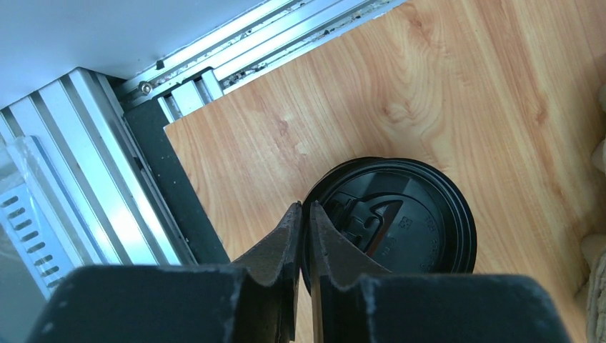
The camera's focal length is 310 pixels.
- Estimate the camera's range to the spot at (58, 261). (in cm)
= 26
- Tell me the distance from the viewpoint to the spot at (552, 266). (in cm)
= 23
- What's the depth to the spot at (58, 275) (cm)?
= 26
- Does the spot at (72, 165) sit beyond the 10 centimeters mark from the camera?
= yes
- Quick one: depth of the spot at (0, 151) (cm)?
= 25
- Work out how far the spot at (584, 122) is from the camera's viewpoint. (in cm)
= 21
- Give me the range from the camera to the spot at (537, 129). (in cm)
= 22
